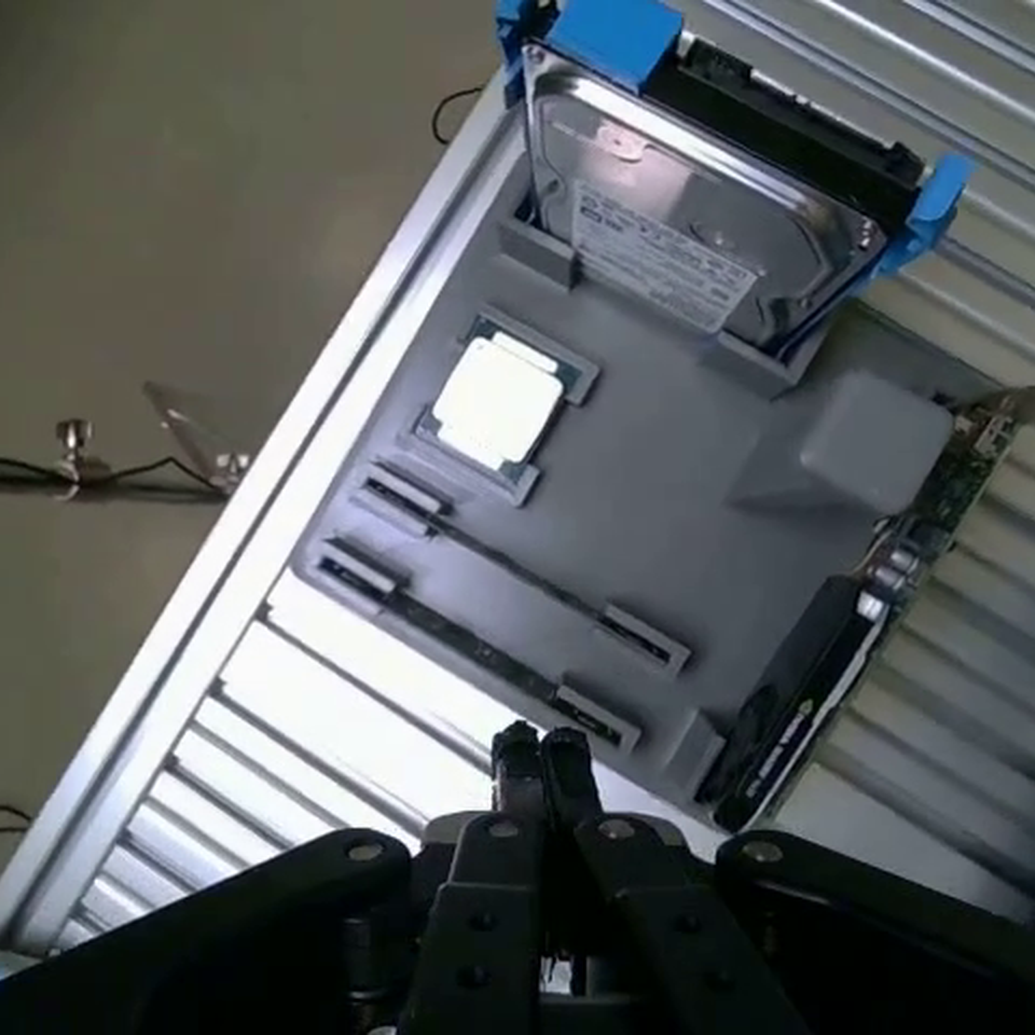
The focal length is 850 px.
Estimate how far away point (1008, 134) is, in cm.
33.5
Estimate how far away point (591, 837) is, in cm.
11.0
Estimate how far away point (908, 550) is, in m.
0.26
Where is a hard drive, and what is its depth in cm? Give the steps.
Pixel: (725, 203)
Endpoints: (526, 96), (869, 274)
Size in the image = √((869 − 526)² + (274 − 96)²) = 386 px
Actual size ≈ 9.8 cm
Depth = focal length × actual size / size in the image = 850 × 9.8 / 386 = 21.6 cm
